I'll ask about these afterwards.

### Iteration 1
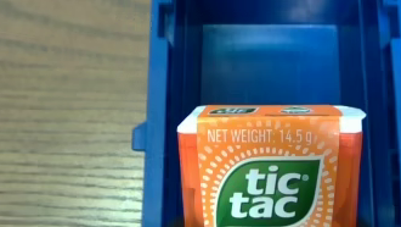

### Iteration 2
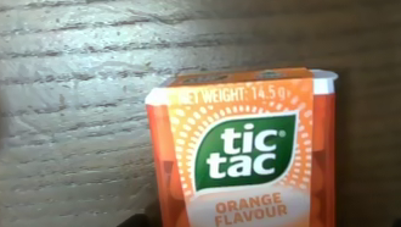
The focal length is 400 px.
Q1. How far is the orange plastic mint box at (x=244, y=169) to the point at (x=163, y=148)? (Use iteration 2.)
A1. 1.7 centimetres.

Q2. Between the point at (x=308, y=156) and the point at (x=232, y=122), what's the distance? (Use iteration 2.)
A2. 1.7 centimetres.

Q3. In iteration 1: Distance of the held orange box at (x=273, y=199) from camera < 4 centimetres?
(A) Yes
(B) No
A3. (B) No

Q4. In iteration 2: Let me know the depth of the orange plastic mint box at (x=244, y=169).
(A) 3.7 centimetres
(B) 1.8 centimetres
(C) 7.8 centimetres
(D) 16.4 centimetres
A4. (C) 7.8 centimetres

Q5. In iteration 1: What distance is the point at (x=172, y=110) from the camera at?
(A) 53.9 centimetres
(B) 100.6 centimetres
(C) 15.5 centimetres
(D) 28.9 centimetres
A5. (C) 15.5 centimetres

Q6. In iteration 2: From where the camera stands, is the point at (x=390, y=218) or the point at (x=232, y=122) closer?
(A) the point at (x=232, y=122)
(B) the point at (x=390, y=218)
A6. (A) the point at (x=232, y=122)

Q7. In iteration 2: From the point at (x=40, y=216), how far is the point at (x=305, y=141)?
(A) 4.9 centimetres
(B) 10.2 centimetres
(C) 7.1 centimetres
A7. (C) 7.1 centimetres

